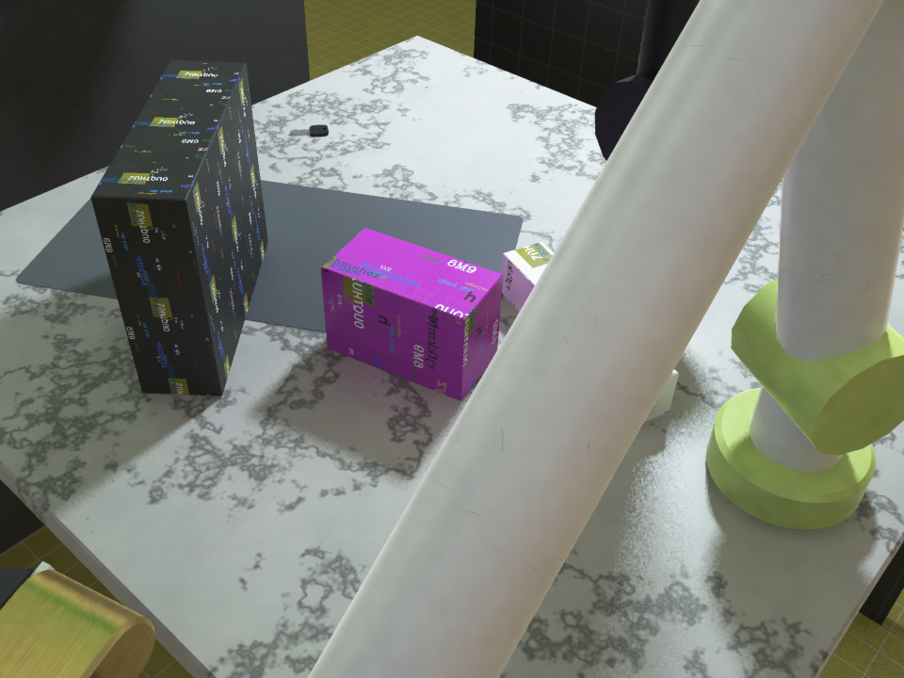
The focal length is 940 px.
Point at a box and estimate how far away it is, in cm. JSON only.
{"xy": [185, 226], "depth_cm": 59.0}
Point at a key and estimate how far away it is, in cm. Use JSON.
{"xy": [313, 131], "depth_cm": 98.5}
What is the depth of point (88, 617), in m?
0.41
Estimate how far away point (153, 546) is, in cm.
58.7
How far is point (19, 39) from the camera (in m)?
1.04
